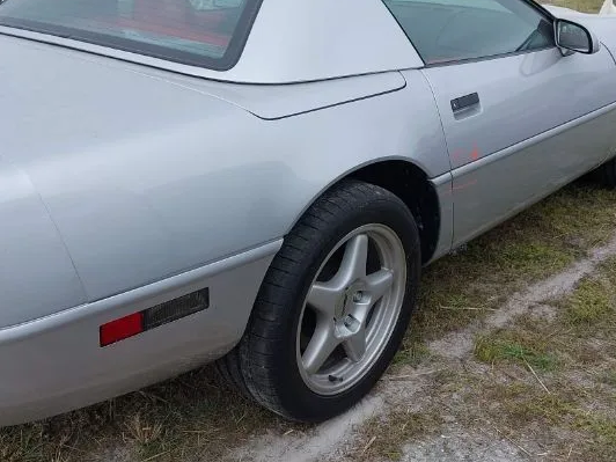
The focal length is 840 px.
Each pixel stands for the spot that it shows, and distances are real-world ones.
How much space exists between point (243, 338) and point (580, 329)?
4.87 ft

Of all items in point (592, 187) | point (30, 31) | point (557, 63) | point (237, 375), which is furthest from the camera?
point (592, 187)

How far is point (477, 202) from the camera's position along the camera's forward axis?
9.78 feet

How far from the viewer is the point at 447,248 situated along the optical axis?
2.95 m

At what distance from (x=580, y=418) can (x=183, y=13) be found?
5.74 feet

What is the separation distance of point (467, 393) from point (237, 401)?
29.0 inches

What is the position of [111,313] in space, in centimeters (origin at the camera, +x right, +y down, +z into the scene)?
(-43, 18, 181)

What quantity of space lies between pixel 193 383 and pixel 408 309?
0.73m

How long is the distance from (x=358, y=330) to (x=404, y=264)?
26 cm

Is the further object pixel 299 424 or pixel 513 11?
pixel 513 11

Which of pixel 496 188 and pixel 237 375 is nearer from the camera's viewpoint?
pixel 237 375

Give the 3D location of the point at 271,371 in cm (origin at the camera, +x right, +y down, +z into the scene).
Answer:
(-10, 38, 227)

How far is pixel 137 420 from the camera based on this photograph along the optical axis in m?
2.46

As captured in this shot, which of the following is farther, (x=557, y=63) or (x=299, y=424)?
(x=557, y=63)

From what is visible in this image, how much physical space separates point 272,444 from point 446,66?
135 centimetres

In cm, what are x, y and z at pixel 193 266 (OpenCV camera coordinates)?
(-26, 8, 194)

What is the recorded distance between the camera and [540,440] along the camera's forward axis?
8.35ft

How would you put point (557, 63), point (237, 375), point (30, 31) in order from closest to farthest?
point (237, 375) < point (30, 31) < point (557, 63)

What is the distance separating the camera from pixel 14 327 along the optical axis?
167 centimetres

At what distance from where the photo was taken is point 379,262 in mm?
2649

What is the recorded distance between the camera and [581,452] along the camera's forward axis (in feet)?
8.20

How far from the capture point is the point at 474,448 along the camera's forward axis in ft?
8.19

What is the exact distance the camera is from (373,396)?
2721mm
